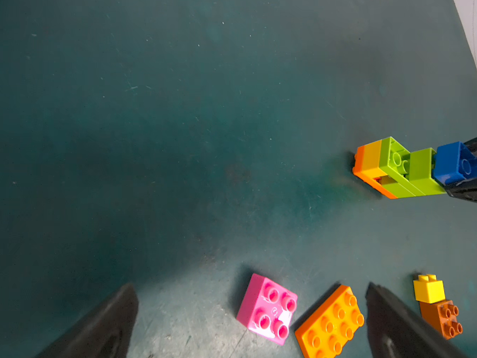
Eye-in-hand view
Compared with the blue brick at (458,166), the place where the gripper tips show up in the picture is lower.
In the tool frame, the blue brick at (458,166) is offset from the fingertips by 6.6 inches to the right, 0.0 inches up and 4.3 inches forward.
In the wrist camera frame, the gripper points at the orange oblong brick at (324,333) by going down.
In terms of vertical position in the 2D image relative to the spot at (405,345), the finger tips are further up.
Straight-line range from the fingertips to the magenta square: 2.9 inches.
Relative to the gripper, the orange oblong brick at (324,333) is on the right.
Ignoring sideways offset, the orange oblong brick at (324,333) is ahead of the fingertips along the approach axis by 1.9 inches.
